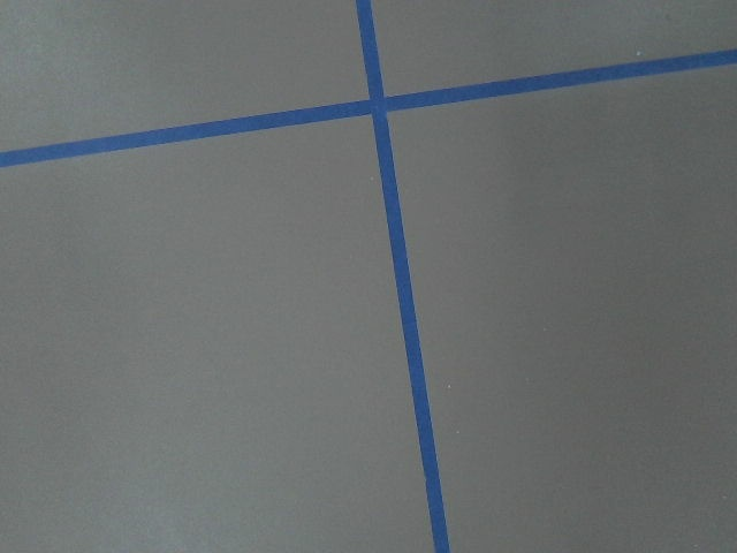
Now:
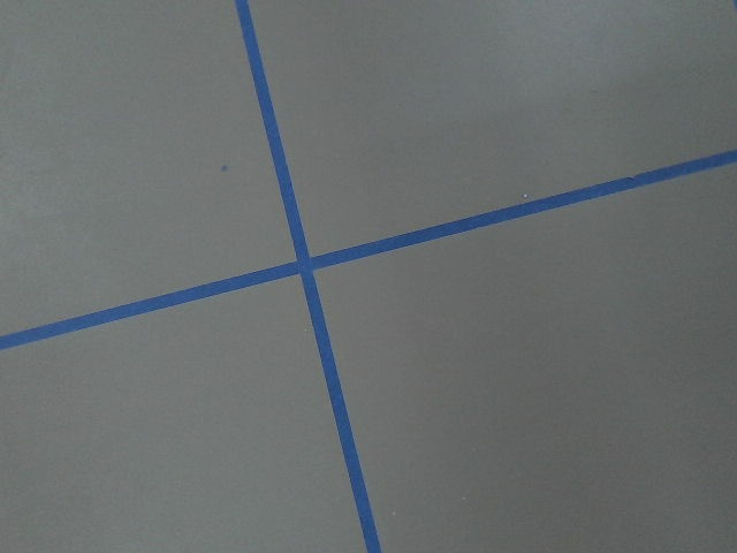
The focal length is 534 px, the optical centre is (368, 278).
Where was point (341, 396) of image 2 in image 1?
[402, 258]
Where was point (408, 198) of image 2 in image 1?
[503, 43]
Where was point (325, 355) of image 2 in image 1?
[389, 211]
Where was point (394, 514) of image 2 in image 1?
[446, 389]
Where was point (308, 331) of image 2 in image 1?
[373, 182]
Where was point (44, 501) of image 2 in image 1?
[70, 334]
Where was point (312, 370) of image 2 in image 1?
[373, 226]
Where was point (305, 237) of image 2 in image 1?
[381, 75]
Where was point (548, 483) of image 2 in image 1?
[616, 376]
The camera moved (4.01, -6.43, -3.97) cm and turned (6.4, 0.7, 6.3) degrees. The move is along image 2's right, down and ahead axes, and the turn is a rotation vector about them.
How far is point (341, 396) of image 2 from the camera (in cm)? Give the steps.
In image 1: (402, 258)
Lens distortion: small
Without the rotation = (402, 258) rotated by (-6.4, -0.7, -6.3) degrees = (396, 314)
Parallax in y = 314 - 396 = -82 px
Pixels from centre = 314 - 278 = 36 px
Depth = (focal length × move down - pixels from centre × move ahead) / parallax = (534 × (-6.43) - 36 × (-3.97)) / (-82) = (-3433.62 - (-142.92)) / (-82) = -3290.7 / (-82) = 40.1 cm
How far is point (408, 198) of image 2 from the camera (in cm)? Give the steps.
In image 1: (503, 43)
Lens distortion: small
Without the rotation = (503, 43) rotated by (-6.4, -0.7, -6.3) degrees = (468, 99)
Parallax in y = 99 - 198 = -99 px
Pixels from centre = 99 - 278 = -179 px
Depth = (focal length × move down - pixels from centre × move ahead) / parallax = (534 × (-6.43) - (-179) × (-3.97)) / (-99) = (-3433.62 - 710.63) / (-99) = -4144.25 / (-99) = 41.9 cm
